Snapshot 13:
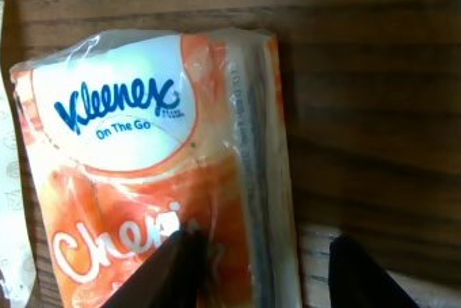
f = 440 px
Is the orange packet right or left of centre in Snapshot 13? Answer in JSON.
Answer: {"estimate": "left"}
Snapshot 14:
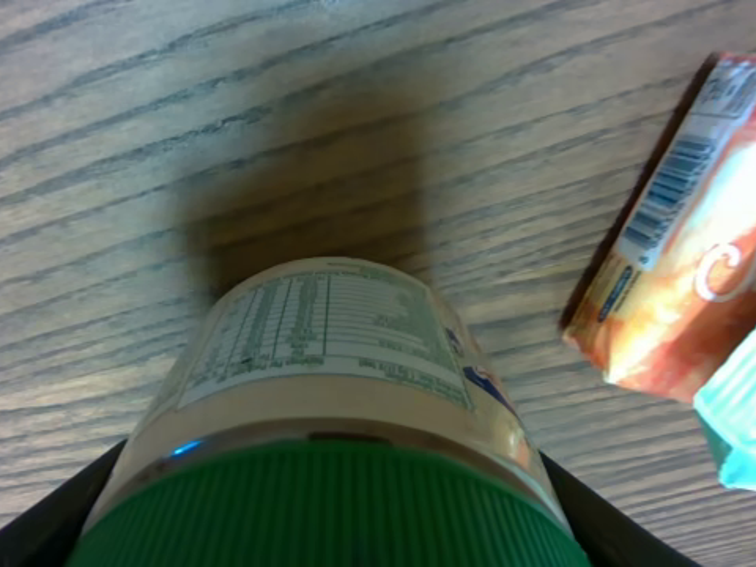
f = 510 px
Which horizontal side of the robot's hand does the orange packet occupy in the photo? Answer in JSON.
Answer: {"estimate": "right"}
